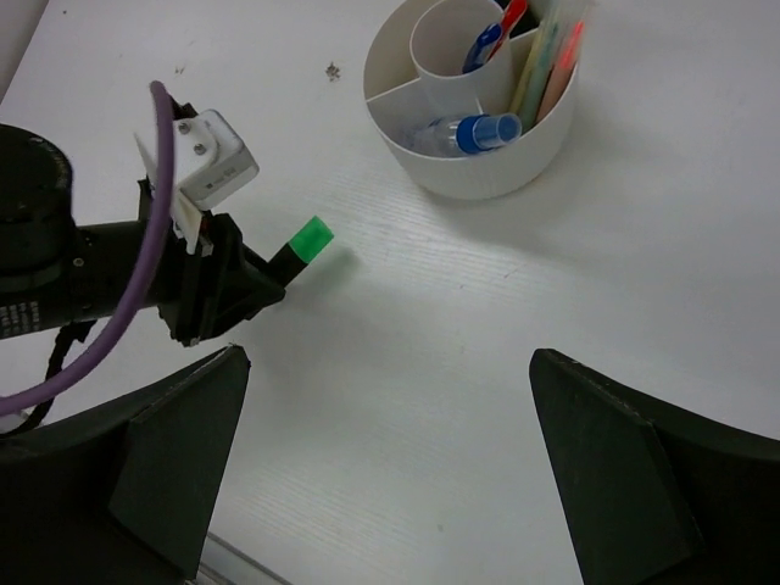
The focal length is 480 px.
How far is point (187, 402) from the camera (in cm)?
10.8
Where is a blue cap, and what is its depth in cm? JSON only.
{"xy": [483, 133], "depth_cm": 27.9}
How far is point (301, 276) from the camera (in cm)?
43.5
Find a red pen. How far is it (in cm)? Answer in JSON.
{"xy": [507, 27], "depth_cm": 25.8}
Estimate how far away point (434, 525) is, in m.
0.354
